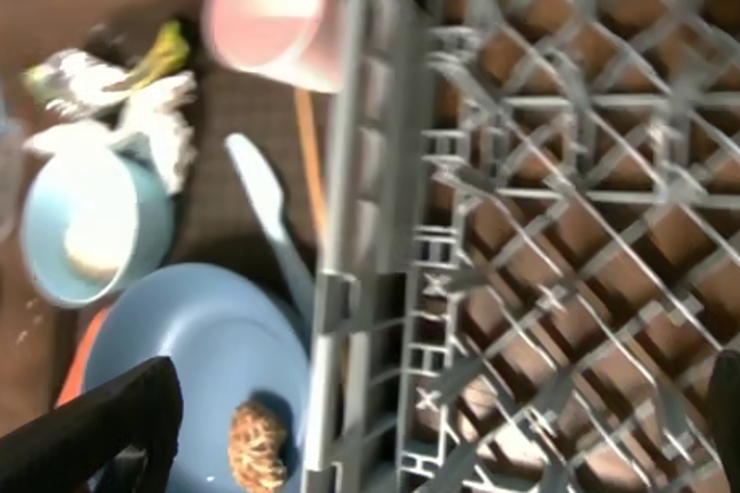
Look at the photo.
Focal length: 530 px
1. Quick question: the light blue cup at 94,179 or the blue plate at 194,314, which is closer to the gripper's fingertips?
The blue plate.
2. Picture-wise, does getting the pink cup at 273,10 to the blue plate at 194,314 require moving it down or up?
Down.
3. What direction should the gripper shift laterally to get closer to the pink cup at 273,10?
Left.
